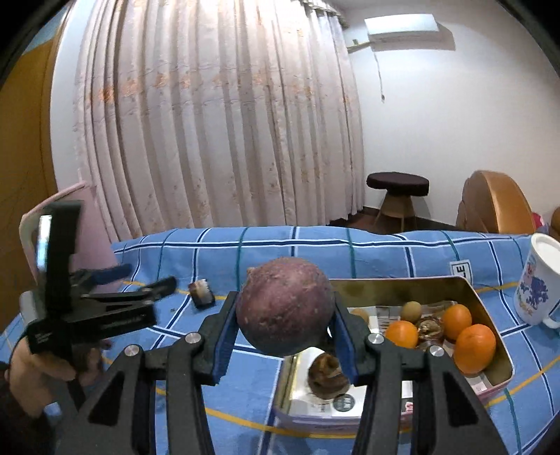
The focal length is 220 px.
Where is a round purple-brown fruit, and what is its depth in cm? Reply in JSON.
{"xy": [284, 307], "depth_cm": 8.1}
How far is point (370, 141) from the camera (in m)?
2.077
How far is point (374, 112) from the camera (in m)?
1.888
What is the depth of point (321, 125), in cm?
164.4
